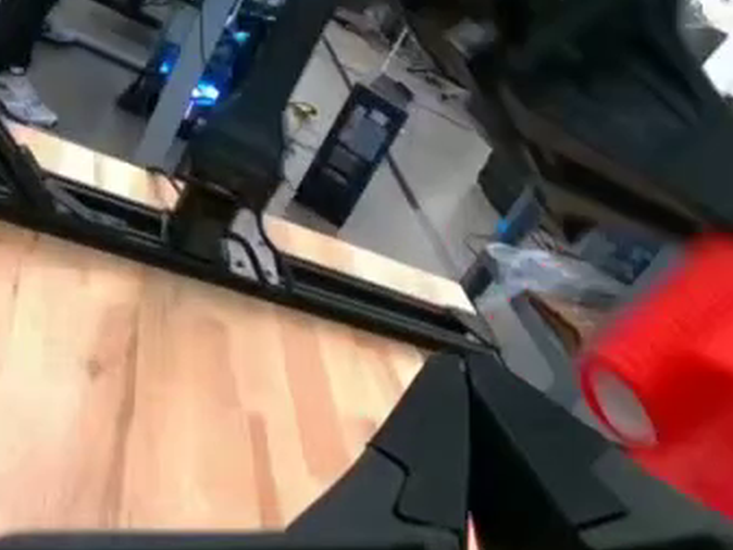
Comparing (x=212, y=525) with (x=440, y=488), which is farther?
(x=212, y=525)

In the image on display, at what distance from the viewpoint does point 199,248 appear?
660mm

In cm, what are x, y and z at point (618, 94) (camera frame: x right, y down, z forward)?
(6.6, -4.7, 18.2)

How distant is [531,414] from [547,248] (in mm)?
2175

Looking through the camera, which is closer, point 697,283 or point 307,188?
point 697,283

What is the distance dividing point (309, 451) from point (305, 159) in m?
2.520

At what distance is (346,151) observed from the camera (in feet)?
8.685

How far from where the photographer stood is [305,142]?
3.177m

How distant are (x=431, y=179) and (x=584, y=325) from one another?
2031mm

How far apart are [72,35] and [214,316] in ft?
8.257

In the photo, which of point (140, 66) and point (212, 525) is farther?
point (140, 66)

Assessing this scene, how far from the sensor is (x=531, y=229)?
2100 millimetres

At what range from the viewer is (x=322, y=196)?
2722 millimetres

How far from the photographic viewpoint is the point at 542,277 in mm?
1972

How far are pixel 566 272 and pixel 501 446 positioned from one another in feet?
6.724

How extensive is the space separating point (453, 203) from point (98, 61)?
5.986ft

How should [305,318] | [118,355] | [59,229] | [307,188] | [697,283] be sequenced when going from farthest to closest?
[307,188]
[305,318]
[59,229]
[118,355]
[697,283]

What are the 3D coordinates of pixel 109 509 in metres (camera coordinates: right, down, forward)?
(-0.152, 0.139, 0.423)

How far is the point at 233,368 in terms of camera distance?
0.586 meters

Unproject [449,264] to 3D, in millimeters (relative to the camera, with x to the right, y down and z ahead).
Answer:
(355, -47, 3023)

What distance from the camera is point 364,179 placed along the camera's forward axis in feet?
8.785

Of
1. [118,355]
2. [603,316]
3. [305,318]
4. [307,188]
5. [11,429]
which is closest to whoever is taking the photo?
[11,429]

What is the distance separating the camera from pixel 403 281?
882mm
